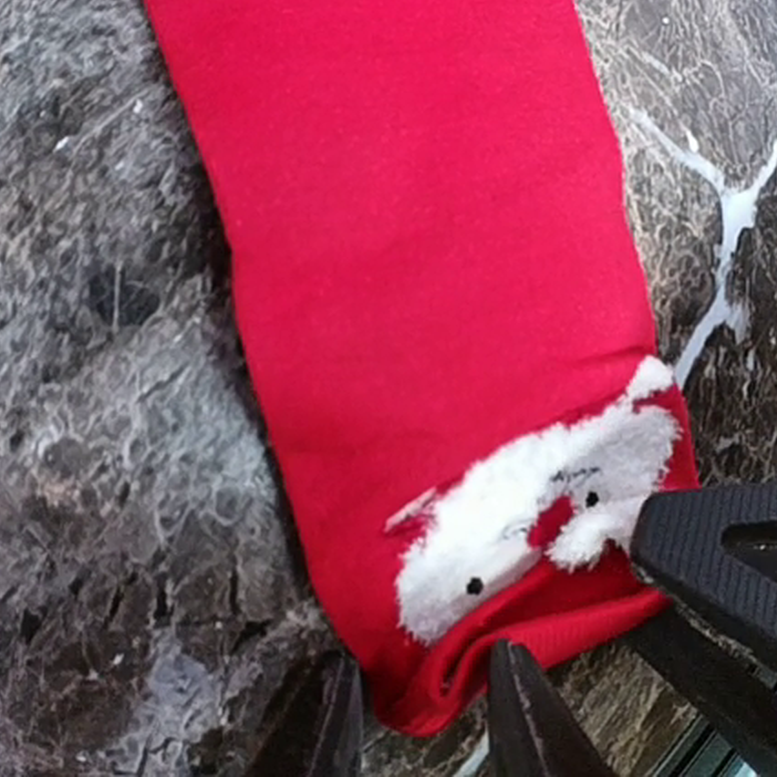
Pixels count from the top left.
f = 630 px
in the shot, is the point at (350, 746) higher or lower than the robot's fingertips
Lower.
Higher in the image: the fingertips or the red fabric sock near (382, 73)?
The red fabric sock near (382, 73).
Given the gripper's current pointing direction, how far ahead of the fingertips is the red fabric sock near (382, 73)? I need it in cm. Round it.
Roughly 4 centimeters.
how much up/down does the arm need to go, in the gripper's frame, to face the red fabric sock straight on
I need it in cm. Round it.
9 centimeters up.
